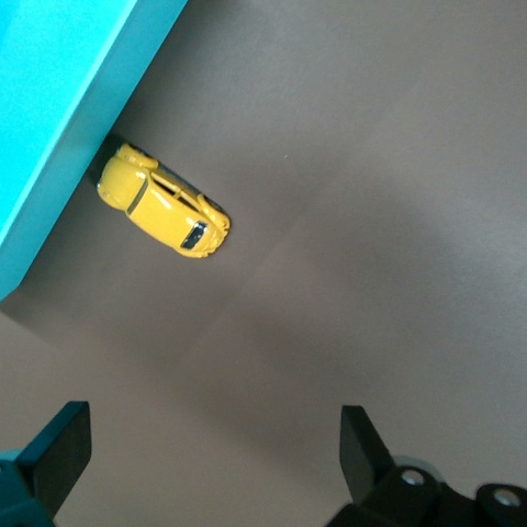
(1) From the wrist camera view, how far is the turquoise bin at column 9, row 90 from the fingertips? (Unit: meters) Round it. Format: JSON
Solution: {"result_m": 0.31}
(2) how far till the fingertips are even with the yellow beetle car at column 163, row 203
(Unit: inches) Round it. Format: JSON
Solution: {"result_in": 6}
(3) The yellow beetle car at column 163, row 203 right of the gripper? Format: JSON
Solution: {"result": false}
